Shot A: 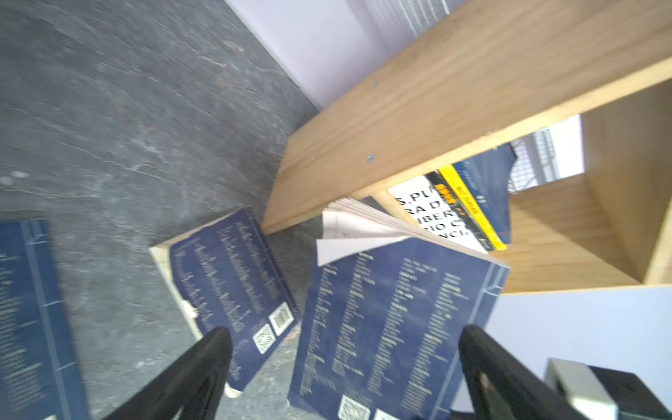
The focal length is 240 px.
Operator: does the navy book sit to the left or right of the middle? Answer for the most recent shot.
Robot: left
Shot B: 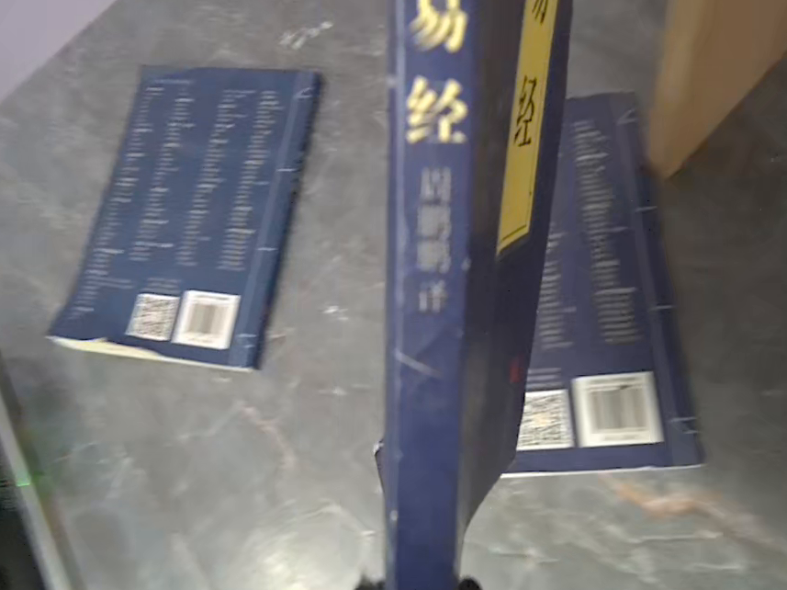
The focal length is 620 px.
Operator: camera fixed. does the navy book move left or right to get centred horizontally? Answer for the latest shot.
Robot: right
